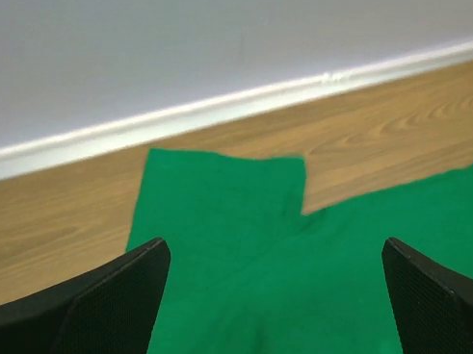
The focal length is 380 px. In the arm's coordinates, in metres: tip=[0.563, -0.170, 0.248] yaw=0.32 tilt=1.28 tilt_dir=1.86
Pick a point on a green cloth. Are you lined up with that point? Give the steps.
Green cloth: at (275, 333)
Where the gripper would land, going straight down: (255, 311)
Error right in the image ≈ 0.018 m
Error up in the image ≈ -0.019 m
Image right, in the arm's axes = (cos(yaw), sin(yaw)) = (cos(0.32), sin(0.32)) = (0.949, 0.315)
Image up, in the arm's axes = (-sin(yaw), cos(yaw)) = (-0.315, 0.949)
Move = error right × image right + error up × image up = 0.018 × (0.949, 0.315) + (-0.019) × (-0.315, 0.949) = (0.023, -0.012) m
Goal = tip + move = (0.563, -0.170) + (0.023, -0.012) = (0.586, -0.182) m
Length of the move = √(0.023² + (-0.012)²) = 0.026 m
Lined up (within 0.02 m)? 0.026 ≥ 0.02, so no
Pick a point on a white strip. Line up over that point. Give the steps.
White strip: at (57, 150)
Where the gripper would land, going straight down: (255, 311)
Error right in the image ≈ -0.209 m
Error up in the image ≈ 0.156 m
Image right, in the arm's axes = (cos(yaw), sin(yaw)) = (cos(0.32), sin(0.32)) = (0.949, 0.315)
Image up, in the arm's axes = (-sin(yaw), cos(yaw)) = (-0.315, 0.949)
Move = error right × image right + error up × image up = -0.209 × (0.949, 0.315) + 0.156 × (-0.315, 0.949) = (-0.247, 0.082) m
Goal = tip + move = (0.563, -0.170) + (-0.247, 0.082) = (0.316, -0.088) m
Length of the move = √((-0.247)² + 0.082²) = 0.260 m
Lined up to begin with (within 0.02 m)? 0.260 ≥ 0.02, so no
